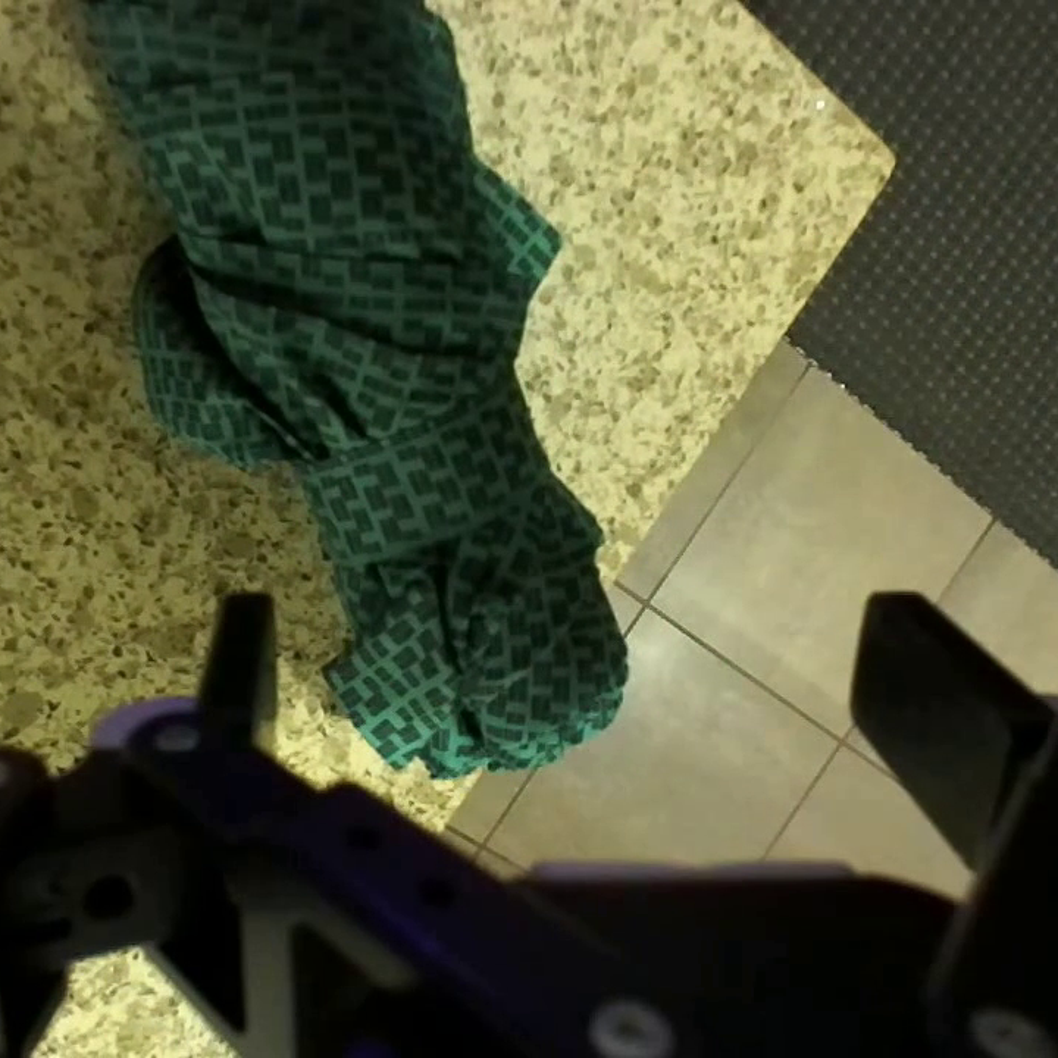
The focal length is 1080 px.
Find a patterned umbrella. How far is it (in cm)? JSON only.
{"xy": [337, 288], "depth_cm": 21.1}
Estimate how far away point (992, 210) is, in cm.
128.4
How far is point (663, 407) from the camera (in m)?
0.29
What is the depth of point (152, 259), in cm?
24.8
